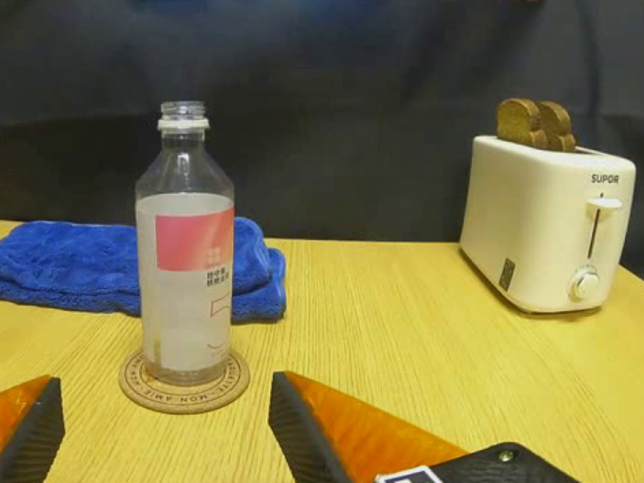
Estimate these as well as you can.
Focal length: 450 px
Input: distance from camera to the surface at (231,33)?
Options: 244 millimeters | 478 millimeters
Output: 478 millimeters
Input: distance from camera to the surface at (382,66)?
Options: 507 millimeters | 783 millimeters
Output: 507 millimeters
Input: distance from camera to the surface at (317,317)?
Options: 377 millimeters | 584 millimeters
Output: 377 millimeters
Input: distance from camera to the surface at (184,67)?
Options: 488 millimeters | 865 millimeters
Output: 488 millimeters
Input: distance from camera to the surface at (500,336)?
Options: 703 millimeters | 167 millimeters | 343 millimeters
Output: 343 millimeters
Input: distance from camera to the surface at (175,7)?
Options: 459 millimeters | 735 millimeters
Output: 459 millimeters
